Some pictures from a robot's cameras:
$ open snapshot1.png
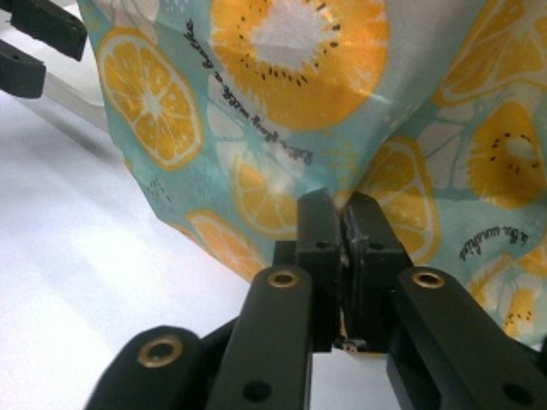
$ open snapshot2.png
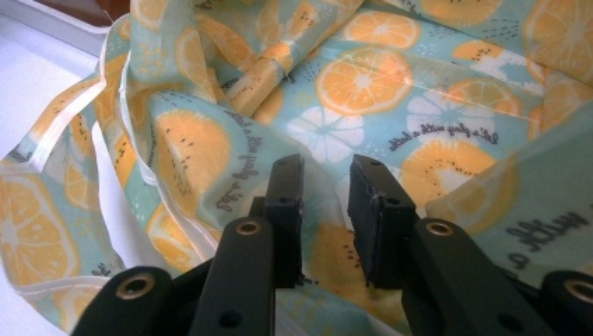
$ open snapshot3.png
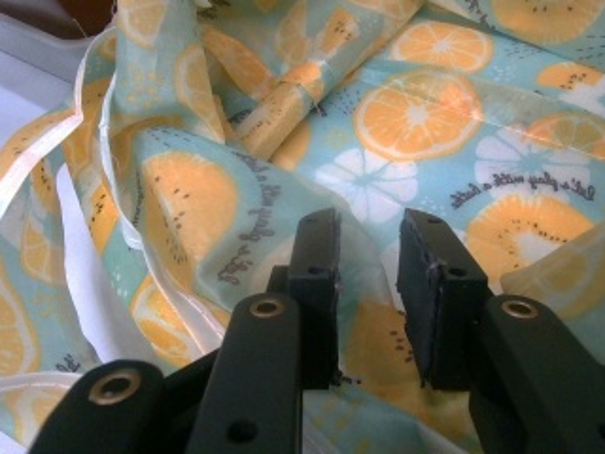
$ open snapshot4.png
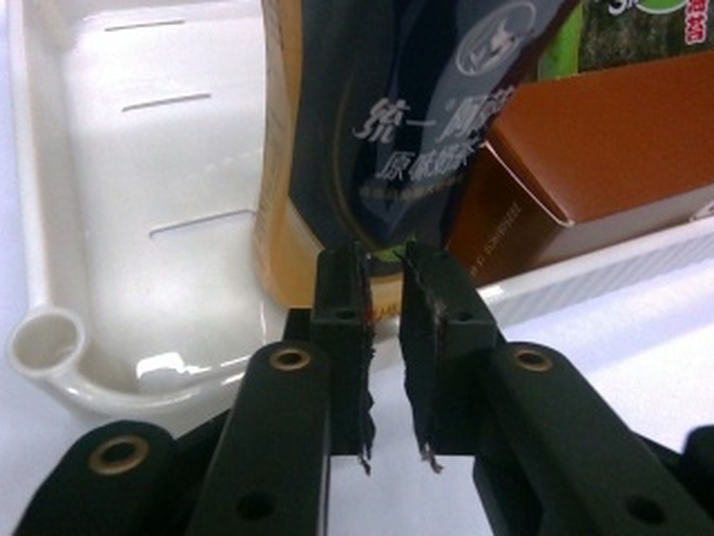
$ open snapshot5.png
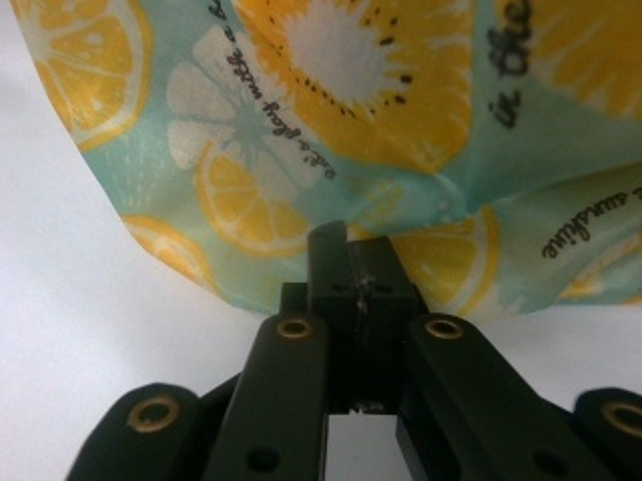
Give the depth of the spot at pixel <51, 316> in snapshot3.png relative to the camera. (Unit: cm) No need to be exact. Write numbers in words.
Fifteen centimetres
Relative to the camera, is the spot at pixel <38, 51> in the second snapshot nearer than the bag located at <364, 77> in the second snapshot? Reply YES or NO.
NO
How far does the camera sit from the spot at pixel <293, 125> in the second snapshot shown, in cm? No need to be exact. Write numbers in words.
Seventeen centimetres
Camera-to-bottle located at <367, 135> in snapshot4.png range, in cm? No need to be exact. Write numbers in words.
Nine centimetres
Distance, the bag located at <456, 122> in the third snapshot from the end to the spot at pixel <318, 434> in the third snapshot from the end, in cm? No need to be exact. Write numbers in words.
Fourteen centimetres
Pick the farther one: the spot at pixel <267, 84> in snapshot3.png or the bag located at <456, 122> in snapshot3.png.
The spot at pixel <267, 84> in snapshot3.png
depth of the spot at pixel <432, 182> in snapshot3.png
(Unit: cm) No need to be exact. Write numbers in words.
Sixteen centimetres
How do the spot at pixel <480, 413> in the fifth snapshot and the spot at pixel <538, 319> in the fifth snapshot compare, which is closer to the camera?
The spot at pixel <480, 413> in the fifth snapshot
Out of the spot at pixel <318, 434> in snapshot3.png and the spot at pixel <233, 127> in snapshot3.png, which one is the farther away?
The spot at pixel <233, 127> in snapshot3.png
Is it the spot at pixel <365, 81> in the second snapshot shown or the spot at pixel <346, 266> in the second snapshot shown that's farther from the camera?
The spot at pixel <365, 81> in the second snapshot shown
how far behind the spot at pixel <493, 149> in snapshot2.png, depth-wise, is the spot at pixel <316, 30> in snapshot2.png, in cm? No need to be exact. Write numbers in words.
Five centimetres
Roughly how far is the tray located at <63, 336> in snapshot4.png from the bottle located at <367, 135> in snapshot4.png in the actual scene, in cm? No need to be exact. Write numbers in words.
Eight centimetres
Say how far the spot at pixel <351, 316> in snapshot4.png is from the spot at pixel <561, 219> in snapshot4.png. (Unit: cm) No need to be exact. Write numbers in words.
Seven centimetres
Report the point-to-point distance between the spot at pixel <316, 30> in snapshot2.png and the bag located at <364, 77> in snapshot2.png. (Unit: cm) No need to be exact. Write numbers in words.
Five centimetres
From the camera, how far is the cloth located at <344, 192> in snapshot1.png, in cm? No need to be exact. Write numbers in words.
Ten centimetres
